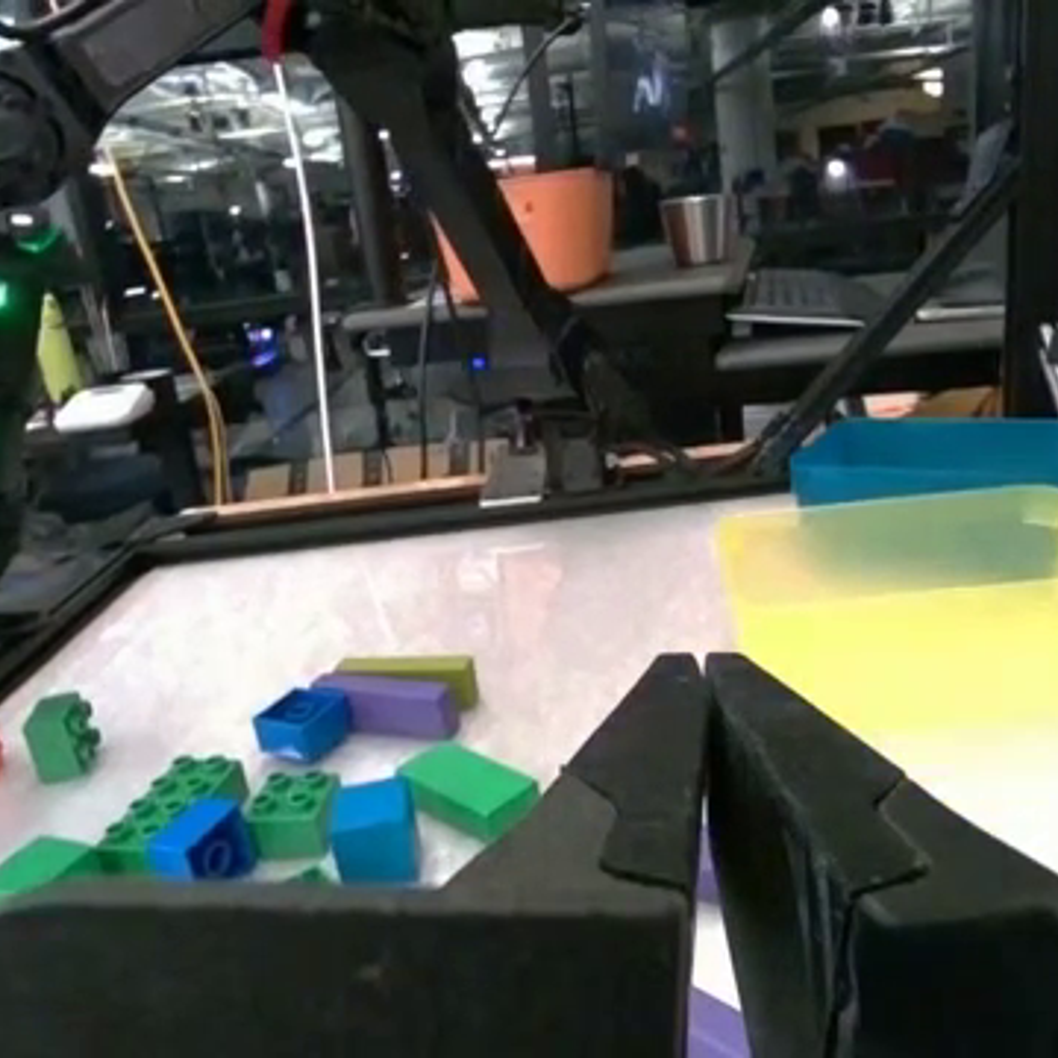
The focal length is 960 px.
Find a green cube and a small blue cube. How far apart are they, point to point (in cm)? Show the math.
Green cube: pixel (477, 794), depth ≈ 39.0 cm
Small blue cube: pixel (374, 809), depth ≈ 36.8 cm
Difference across the image ≈ 3.7 cm
Depth difference = 39.0 - 36.8 = 2.2 cm
Straight-line distance = √(difference across the image² + depth difference²) = √(3.7² + 2.2²) = 4.3 cm
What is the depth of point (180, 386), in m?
2.42
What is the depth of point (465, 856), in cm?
37.5
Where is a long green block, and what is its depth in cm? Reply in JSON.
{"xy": [39, 856], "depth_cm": 35.8}
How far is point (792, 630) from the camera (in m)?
0.42
